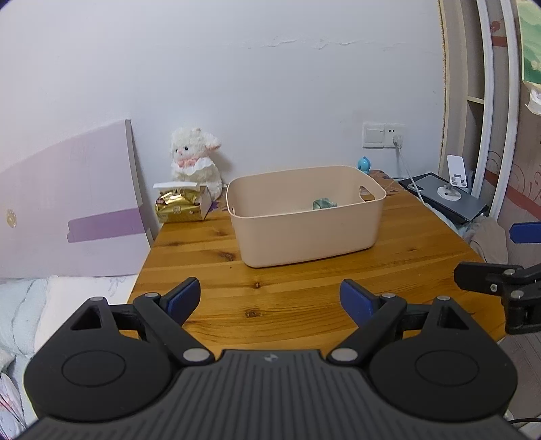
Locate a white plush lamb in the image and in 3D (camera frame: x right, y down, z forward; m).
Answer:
[194,159], at (-0.213, -0.172, 0.670)

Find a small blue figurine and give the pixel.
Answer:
[364, 164]

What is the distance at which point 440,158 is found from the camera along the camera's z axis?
854 millimetres

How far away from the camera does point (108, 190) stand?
0.697 m

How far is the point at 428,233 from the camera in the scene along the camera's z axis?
1.630ft

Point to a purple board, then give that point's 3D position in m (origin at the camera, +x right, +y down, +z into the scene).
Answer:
(68,203), at (-0.733, -0.064, 0.694)

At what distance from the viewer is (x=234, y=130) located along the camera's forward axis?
747 millimetres

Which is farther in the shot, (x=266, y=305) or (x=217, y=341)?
(x=266, y=305)

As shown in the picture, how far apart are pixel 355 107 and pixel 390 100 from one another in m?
0.143

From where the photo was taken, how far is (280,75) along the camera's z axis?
0.675 meters

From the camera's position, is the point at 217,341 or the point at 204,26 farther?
the point at 204,26

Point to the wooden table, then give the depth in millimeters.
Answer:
[304, 291], 398 millimeters

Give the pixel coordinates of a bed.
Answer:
[20,305]

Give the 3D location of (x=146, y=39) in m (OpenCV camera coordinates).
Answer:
(-0.383, -0.559, 0.557)

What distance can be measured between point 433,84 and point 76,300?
155.6 cm

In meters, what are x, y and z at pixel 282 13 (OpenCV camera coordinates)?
(0.033, -0.625, 0.570)

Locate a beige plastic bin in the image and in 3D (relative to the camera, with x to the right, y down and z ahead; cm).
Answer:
(306, 217), at (5.5, -0.7, 39.1)

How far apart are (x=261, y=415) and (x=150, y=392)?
1.00 inches

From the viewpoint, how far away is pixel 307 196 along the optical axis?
0.589 meters

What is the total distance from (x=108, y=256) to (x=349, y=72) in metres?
1.040

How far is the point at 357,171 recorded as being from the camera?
53.5cm

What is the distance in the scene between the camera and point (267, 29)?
0.595 meters

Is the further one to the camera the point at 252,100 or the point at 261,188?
the point at 252,100
